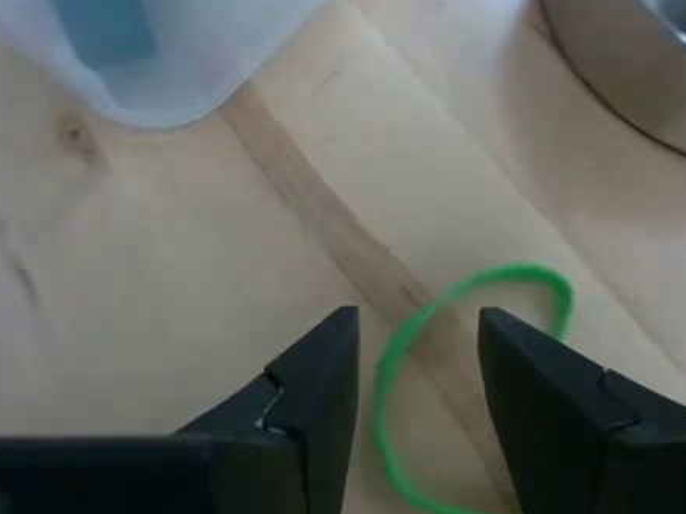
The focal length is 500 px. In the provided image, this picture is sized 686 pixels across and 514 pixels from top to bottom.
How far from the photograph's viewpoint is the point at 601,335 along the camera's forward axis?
0.126 m

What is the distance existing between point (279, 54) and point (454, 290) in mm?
88

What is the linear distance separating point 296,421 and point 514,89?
0.129 m

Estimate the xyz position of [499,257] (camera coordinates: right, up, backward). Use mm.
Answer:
(42, 0, -133)

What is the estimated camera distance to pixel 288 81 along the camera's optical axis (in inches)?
5.91

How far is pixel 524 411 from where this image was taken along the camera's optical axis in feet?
0.269

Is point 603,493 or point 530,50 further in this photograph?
point 530,50

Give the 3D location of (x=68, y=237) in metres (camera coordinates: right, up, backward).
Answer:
(-0.070, 0.005, -0.134)

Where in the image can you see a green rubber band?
[519, 276]

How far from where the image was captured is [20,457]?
35 mm

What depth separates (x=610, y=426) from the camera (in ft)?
0.193

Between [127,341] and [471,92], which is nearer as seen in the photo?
[127,341]

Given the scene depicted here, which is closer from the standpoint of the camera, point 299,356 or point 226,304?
point 299,356

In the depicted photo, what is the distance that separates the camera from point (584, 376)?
0.072m

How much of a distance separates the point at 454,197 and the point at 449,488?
2.91 inches

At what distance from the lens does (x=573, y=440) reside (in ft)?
0.219

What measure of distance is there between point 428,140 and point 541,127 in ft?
0.115

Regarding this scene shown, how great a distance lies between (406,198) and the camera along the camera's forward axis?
0.453 ft
